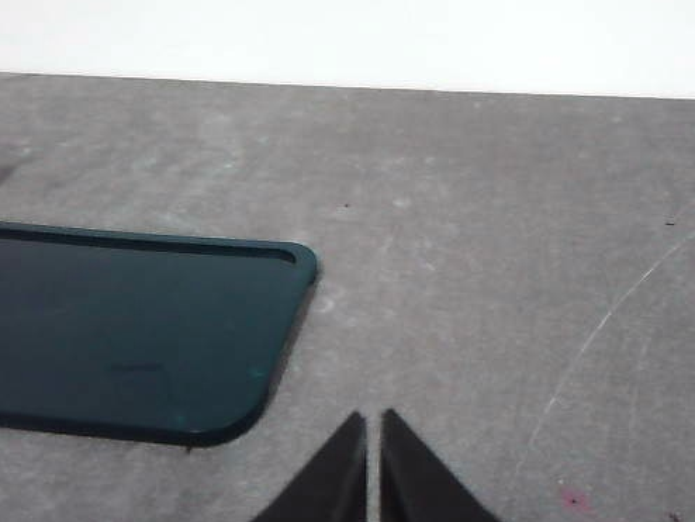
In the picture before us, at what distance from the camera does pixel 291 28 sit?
679 millimetres

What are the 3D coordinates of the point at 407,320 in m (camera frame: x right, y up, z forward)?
(0.033, -0.032, 0.345)

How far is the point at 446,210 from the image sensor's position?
1.494 feet

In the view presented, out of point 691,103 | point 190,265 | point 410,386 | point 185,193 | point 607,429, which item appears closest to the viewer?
point 607,429

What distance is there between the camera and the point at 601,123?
603mm

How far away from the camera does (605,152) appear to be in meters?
0.541

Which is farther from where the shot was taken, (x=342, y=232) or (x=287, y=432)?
(x=342, y=232)

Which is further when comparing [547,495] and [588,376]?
[588,376]

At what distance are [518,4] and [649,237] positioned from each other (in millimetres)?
322

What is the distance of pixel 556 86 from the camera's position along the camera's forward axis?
664 millimetres

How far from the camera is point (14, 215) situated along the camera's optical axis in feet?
1.498

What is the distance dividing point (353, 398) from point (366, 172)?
0.258 meters

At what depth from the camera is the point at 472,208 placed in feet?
1.499

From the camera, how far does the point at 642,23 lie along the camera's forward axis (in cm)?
62.1

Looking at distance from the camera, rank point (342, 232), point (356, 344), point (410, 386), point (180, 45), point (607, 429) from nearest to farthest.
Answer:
point (607, 429), point (410, 386), point (356, 344), point (342, 232), point (180, 45)

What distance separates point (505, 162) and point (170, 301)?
0.303 meters

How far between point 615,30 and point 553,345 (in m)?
0.438

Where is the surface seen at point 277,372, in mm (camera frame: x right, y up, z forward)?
(-34, -55, 311)

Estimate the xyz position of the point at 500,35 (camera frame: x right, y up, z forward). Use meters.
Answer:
(0.155, 0.228, 0.648)

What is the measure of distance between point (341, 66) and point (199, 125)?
17.7 centimetres

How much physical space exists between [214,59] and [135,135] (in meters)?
0.169

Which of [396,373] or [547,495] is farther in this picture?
[396,373]

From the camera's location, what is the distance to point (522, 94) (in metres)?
0.677
